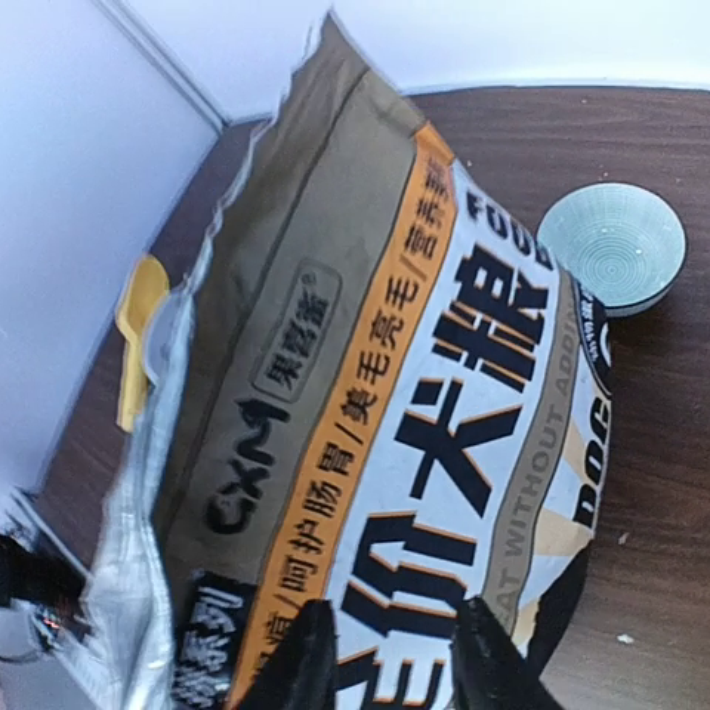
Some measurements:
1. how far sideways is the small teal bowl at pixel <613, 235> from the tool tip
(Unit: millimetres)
Right: 174 millimetres
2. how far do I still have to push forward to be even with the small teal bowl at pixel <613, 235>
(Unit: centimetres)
30.0 centimetres
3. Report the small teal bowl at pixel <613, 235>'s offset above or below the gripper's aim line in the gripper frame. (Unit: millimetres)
Up: 26 millimetres
